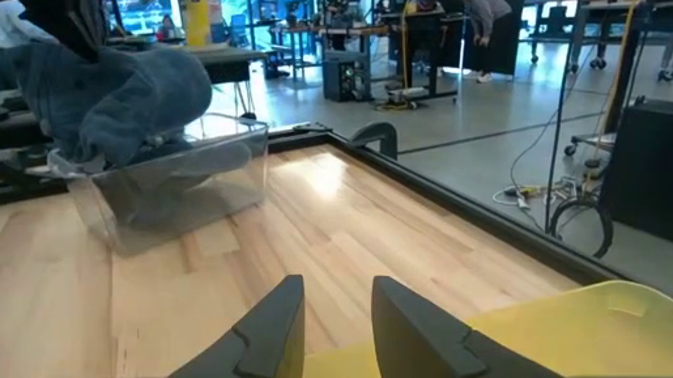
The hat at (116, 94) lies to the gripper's left.
